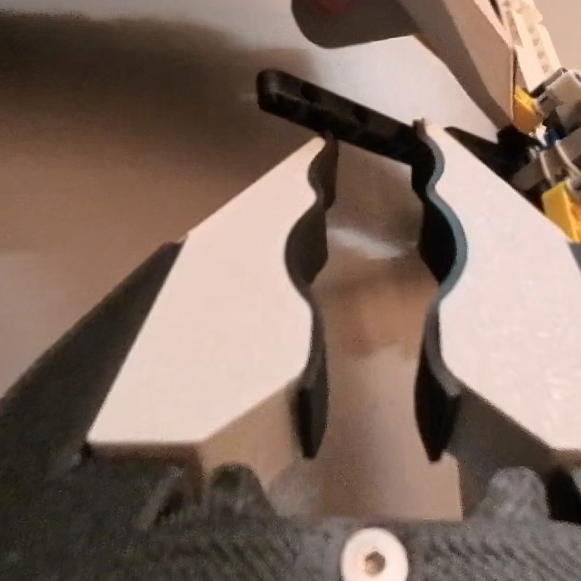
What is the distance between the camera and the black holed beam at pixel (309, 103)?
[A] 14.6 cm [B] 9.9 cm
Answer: A
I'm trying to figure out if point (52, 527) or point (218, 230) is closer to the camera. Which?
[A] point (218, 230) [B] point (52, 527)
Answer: B
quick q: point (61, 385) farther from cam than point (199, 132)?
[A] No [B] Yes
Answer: A
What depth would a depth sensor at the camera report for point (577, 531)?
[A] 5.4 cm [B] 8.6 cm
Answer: A
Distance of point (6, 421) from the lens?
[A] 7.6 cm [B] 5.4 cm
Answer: A
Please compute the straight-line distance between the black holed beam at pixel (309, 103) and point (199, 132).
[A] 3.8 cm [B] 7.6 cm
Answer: B
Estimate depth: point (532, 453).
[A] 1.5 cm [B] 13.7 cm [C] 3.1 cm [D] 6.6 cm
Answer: D
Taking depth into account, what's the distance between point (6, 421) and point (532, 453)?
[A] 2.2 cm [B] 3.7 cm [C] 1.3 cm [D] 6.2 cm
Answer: D
